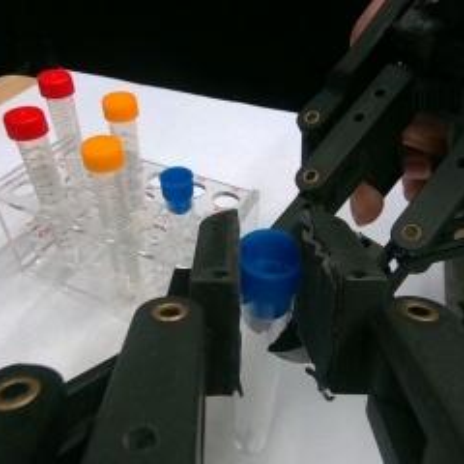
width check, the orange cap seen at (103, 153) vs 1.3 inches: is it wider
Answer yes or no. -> No.
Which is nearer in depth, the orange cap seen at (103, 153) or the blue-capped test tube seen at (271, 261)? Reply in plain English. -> The blue-capped test tube is closer.
